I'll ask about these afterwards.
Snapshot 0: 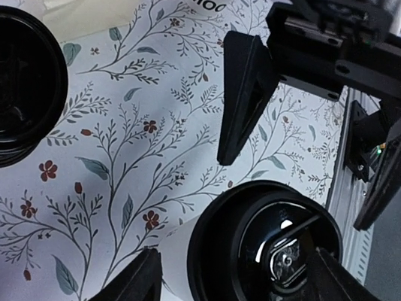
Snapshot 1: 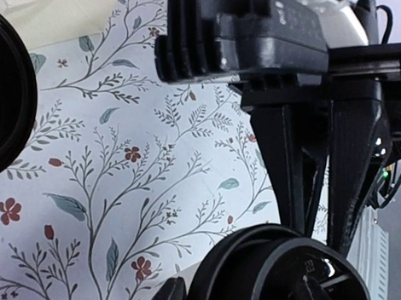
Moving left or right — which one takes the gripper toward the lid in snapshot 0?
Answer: left
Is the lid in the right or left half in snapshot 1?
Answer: left
